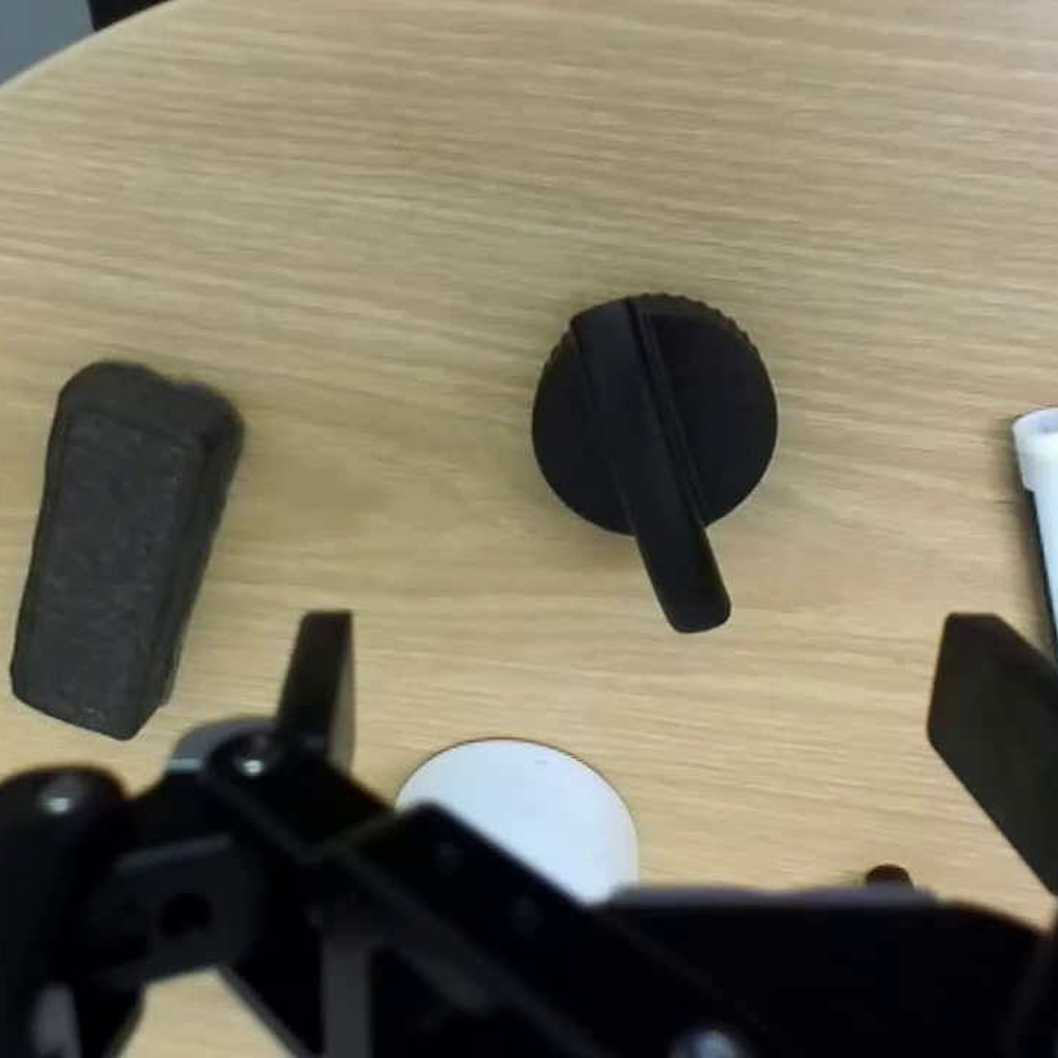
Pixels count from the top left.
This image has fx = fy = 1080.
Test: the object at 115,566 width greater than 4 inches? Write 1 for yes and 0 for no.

0

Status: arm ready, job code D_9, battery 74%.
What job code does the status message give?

D_9

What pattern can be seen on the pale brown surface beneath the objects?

Wood grain

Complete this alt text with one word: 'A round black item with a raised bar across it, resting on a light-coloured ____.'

Table

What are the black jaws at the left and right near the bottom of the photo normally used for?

Gripping objects

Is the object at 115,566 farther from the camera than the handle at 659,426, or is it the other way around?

The object at 115,566.

